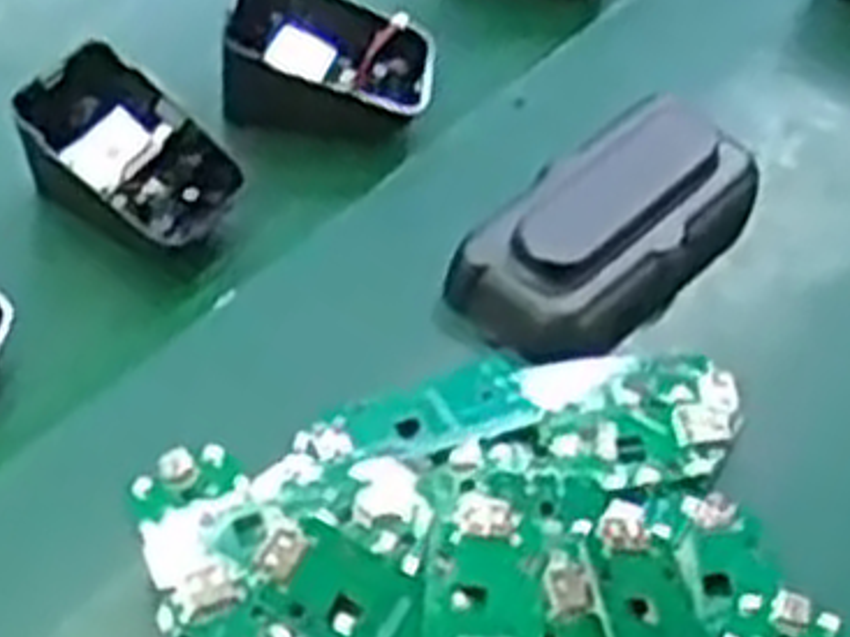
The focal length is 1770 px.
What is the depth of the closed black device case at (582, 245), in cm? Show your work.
Opposite edges: (483, 342), (730, 135)
Real size ~ 9.9 cm
Apparent size = sqrt((730 - 483)**2 + (342 - 135)**2) = 322 px
Distance from the camera = focal length * real size / apparent size = 1770 * 9.9 / 322 = 54.4 cm
